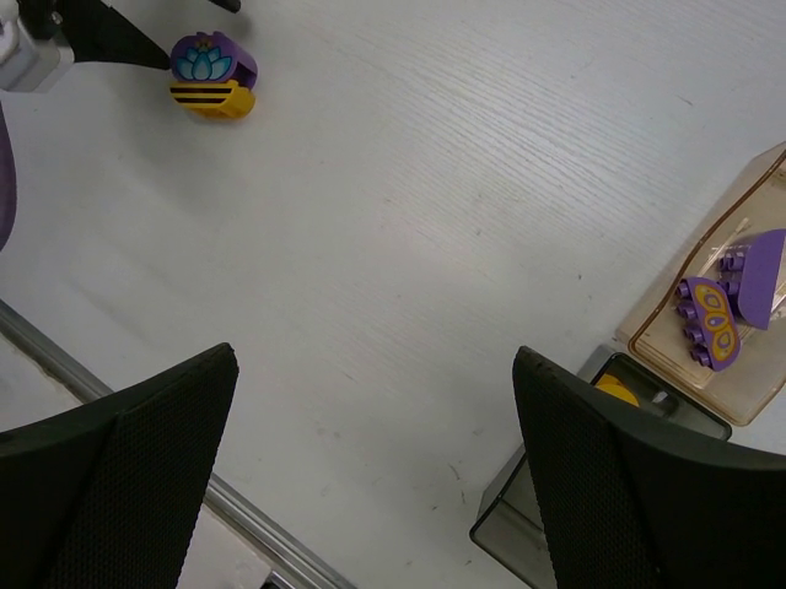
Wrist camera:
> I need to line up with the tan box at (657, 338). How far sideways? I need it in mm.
195 mm right
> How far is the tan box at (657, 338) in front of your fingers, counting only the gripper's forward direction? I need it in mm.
Roughly 116 mm
